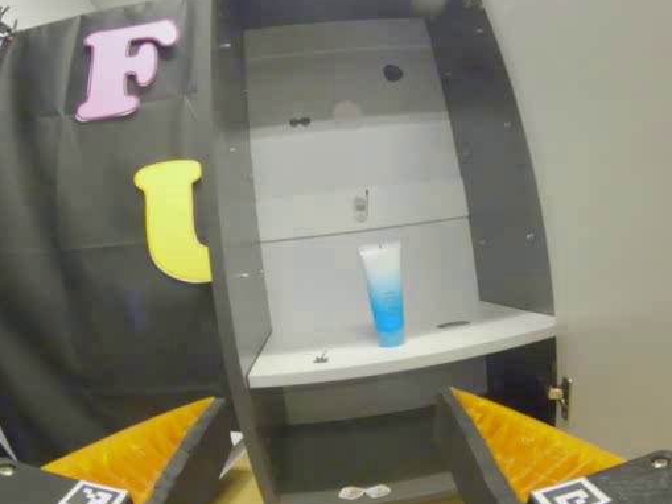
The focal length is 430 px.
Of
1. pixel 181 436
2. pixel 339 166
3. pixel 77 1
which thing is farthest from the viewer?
pixel 77 1

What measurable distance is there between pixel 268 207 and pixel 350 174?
6.54 inches

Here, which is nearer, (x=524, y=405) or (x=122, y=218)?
(x=524, y=405)

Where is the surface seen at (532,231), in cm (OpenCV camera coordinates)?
(26.6, -2.5, 52.6)

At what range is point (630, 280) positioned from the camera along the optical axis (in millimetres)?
334

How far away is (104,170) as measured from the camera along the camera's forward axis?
96.3 cm

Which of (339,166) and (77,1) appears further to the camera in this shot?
(77,1)

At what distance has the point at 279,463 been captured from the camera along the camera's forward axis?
0.572 metres

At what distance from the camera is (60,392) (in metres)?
0.909

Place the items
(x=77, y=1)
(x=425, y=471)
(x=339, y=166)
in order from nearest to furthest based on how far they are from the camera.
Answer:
(x=425, y=471) → (x=339, y=166) → (x=77, y=1)

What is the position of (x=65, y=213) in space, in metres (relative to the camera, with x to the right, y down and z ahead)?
(-0.701, -0.092, 0.930)

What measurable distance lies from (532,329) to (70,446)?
120.8 centimetres

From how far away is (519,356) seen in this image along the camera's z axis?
0.606m

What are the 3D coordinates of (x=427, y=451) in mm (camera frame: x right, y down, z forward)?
(149, 382, 620)

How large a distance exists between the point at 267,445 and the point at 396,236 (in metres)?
0.467

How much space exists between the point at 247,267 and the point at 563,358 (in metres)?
0.440

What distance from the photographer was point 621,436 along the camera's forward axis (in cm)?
34.1

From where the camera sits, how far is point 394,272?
52.6 cm

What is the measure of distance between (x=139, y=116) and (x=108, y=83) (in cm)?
17.1

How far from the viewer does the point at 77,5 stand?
189.1 cm

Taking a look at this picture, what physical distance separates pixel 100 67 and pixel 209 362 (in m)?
0.978

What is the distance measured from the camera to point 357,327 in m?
0.712
